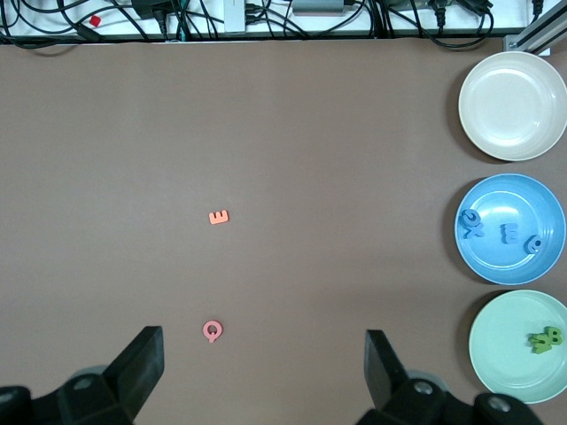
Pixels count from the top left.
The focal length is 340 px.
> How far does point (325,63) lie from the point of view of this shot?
about 636 mm
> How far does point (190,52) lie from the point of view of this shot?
about 636 mm
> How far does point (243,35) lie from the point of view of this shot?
about 653 mm
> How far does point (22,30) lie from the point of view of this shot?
about 645 mm
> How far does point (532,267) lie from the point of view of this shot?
about 611 mm
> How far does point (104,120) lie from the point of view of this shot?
about 632 mm
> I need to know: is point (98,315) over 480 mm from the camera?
yes
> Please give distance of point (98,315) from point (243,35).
about 588 mm
